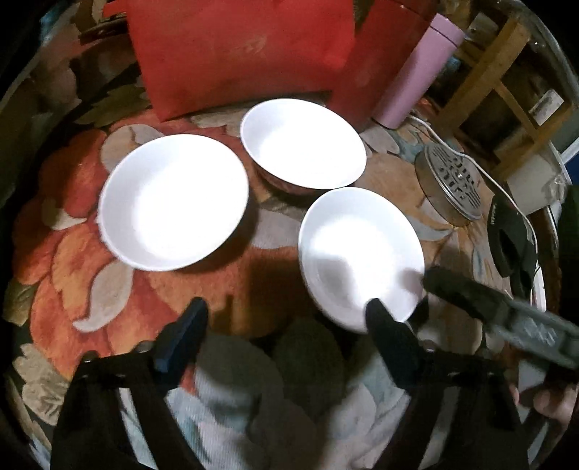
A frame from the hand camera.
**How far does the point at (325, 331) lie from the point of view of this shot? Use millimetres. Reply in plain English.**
Looks like 169 millimetres.

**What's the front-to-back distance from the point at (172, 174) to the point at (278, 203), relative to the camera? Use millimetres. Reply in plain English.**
Roughly 44 millimetres.

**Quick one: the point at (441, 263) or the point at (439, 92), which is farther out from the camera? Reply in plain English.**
My answer is the point at (439, 92).

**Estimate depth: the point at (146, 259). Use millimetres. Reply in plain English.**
121 millimetres.

